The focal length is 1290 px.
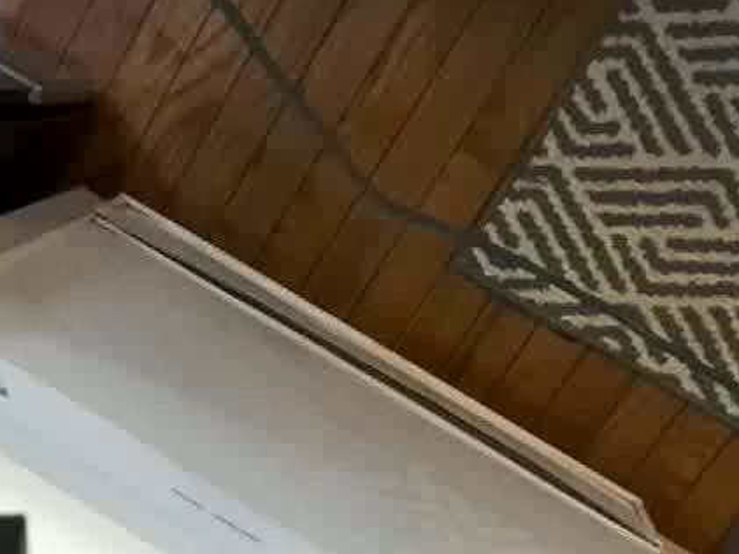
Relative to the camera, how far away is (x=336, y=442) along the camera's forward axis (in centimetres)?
92.7

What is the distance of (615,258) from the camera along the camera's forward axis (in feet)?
4.555

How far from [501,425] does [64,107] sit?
53.3 centimetres

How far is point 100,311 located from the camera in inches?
35.44

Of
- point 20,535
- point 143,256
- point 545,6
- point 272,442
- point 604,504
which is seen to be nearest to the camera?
point 20,535

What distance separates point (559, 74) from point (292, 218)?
29.9 cm

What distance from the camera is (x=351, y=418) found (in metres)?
1.018

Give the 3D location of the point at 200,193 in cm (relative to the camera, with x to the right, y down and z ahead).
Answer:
(-18.1, -9.0, 138.9)

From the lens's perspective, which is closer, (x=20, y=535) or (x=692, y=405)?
(x=20, y=535)

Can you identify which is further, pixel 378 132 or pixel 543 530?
pixel 378 132

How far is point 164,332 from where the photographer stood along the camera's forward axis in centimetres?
93.8

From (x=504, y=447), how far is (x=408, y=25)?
0.438 m

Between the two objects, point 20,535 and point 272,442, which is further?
point 272,442

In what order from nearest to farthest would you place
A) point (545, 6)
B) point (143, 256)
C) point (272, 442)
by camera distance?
point (272, 442) → point (143, 256) → point (545, 6)

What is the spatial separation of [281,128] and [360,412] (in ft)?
1.417

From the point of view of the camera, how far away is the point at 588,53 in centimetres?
135.7

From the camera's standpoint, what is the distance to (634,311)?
1398 mm

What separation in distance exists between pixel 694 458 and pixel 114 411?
0.857 m

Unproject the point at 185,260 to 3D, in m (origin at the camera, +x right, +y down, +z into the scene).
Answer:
(-0.174, -0.016, 1.214)

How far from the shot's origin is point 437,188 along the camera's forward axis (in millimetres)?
1382

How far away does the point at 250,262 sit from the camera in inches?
55.13

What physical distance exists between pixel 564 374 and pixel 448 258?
17.3 centimetres

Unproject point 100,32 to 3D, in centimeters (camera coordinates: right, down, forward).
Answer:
(-28.4, -25.9, 136.6)
